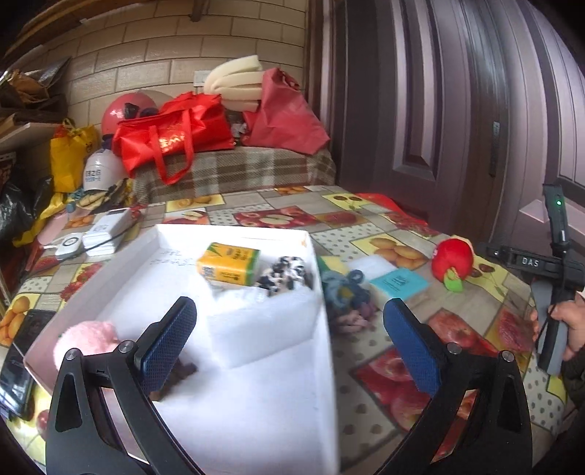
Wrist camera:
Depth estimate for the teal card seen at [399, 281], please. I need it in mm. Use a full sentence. The estimated depth of the teal card seen at [399, 281] from the camera is 237 mm.
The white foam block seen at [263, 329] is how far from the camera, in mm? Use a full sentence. The camera sees the white foam block seen at [263, 329] at a depth of 161 mm.
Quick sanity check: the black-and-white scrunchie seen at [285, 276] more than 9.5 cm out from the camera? Yes.
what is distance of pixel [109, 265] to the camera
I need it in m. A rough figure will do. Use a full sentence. The z-distance from the camera to pixel [109, 265] is 0.21 m.
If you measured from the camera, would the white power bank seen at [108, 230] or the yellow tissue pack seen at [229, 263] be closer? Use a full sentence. Depth-wise, of the white power bank seen at [108, 230] and the yellow tissue pack seen at [229, 263], the nearer is the yellow tissue pack.
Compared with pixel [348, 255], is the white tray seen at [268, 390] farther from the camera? No.
